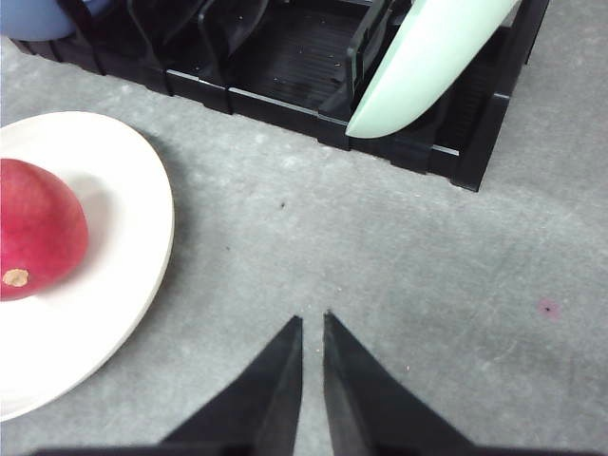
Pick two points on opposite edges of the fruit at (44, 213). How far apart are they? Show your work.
Real span: about 6.8 cm
Endpoints: (44, 169), (44, 290)
Span in the image = 290 - 169 = 121 px
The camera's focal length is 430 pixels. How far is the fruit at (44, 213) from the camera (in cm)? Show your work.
Depth = focal length * real span / span in the image = 430 * 6.8 / 121 = 24.2 cm
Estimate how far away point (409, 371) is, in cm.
21.7
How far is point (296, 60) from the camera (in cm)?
31.1
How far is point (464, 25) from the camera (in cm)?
14.0
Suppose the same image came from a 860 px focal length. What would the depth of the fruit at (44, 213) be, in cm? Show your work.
Depth = focal length * real span / span in the image = 860 * 6.8 / 121 = 48.3 cm
